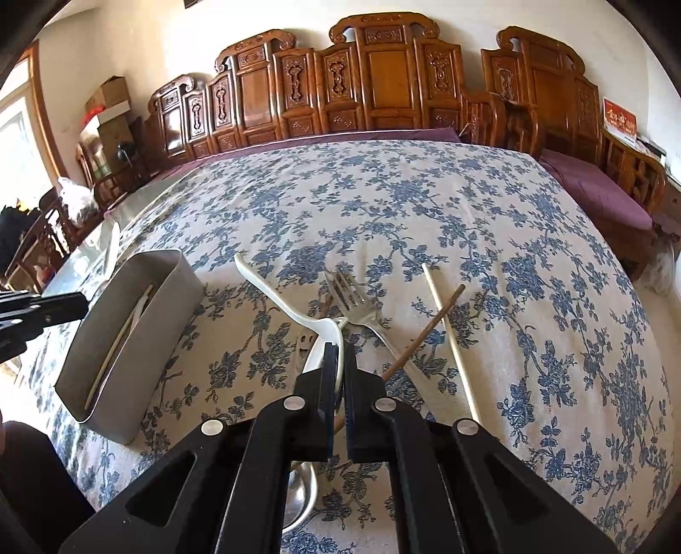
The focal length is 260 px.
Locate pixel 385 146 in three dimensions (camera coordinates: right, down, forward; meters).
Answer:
(0.105, -0.315, 0.522)

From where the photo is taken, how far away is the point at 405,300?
0.731 feet

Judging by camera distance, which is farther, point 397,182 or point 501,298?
point 397,182

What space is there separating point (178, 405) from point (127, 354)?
0.062 metres

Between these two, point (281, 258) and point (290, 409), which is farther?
point (281, 258)

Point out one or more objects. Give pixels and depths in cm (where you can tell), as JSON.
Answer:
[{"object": "white plastic spoon", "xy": [281, 298]}, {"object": "blue floral tablecloth", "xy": [425, 204], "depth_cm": 32.7}, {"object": "metal fork", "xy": [357, 302], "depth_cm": 22.8}, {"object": "pale chopstick", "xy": [451, 341], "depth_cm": 18.3}, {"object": "purple cushion", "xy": [596, 191]}, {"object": "brown chopstick", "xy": [430, 328], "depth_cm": 18.8}]

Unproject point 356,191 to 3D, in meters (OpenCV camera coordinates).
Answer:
(0.026, -0.145, 0.378)

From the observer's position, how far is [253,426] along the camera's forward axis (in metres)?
0.066

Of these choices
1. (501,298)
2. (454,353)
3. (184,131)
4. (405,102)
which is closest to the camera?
(454,353)

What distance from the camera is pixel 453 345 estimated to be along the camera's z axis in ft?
0.591

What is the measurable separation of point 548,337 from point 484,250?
119mm

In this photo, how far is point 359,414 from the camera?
78 millimetres

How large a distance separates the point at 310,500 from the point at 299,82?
1.466m

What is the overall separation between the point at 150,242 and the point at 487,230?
1.793 feet

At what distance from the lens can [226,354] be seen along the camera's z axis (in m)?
0.209

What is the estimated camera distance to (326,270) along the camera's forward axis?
0.264 m

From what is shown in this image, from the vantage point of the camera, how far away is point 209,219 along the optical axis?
392 mm

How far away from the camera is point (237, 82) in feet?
3.446
